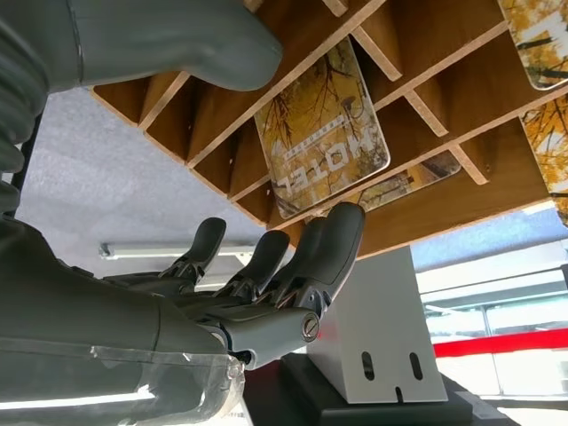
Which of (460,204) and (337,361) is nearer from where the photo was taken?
(460,204)

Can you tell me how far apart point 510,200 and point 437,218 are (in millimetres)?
26

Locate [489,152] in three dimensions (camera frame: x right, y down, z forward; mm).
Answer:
(72, -21, 135)

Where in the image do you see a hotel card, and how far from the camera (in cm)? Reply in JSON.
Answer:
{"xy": [321, 133], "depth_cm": 13.1}

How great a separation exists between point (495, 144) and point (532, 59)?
53 mm

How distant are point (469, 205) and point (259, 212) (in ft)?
0.294

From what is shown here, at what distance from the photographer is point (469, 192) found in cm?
13.7

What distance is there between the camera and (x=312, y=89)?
13.3cm

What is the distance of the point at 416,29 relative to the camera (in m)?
0.112

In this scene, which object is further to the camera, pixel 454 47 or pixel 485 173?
pixel 485 173

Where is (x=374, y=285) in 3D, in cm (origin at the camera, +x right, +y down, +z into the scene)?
(17.2, 13.7, 72.4)

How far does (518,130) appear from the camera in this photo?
130mm

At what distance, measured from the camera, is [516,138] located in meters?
0.130

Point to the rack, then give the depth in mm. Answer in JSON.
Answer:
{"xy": [453, 97], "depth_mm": 123}

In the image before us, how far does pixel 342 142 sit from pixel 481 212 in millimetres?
55

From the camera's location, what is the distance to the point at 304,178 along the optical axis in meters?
0.137

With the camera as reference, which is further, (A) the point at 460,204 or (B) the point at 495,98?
(A) the point at 460,204

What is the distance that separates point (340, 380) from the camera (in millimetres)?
640

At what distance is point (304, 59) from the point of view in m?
0.112
